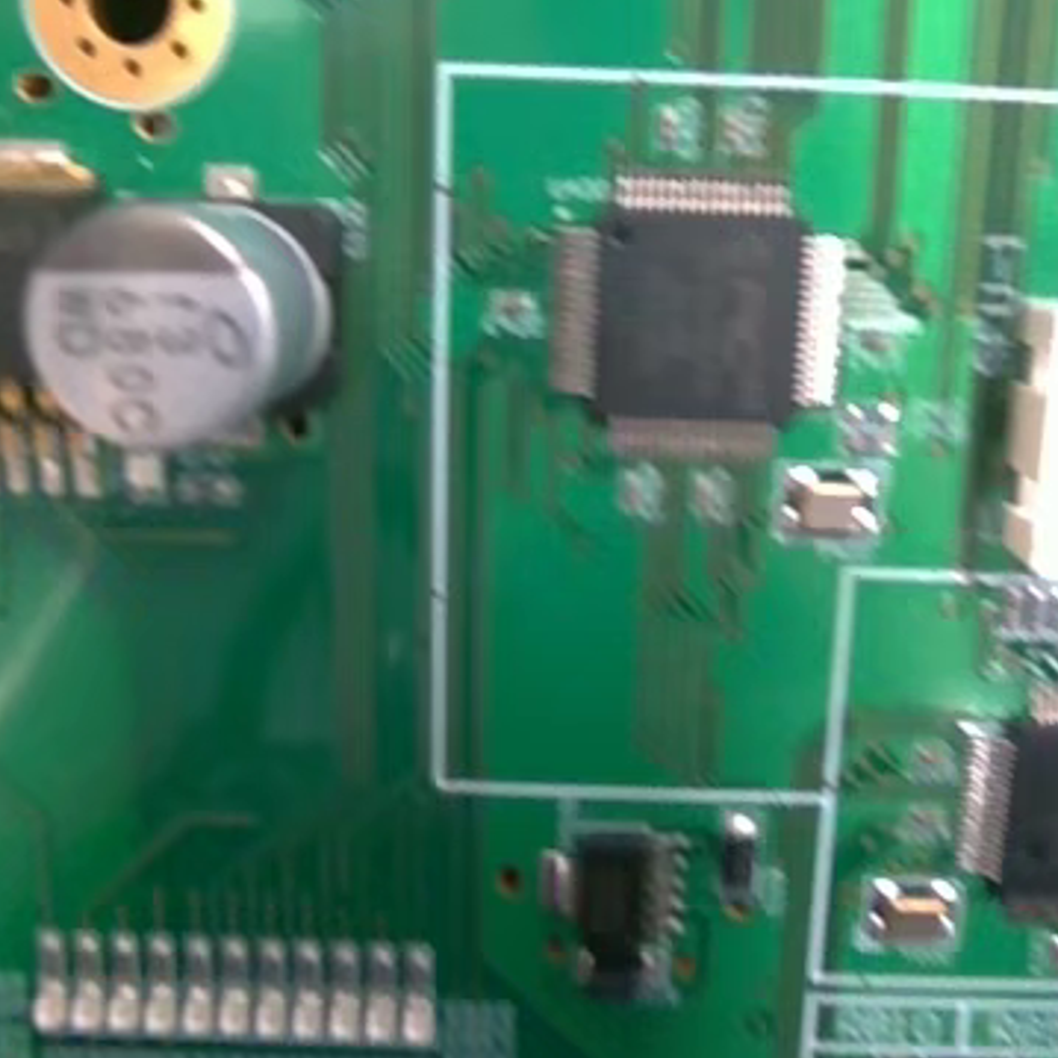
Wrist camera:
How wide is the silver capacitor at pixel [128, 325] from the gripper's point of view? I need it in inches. Looks like 0.5 in.
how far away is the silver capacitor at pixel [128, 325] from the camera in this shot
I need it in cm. I'd say 4.5 cm.
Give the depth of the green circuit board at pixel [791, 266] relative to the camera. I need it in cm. Looks like 5.5 cm.
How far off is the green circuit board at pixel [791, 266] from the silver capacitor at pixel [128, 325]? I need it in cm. 2.9 cm
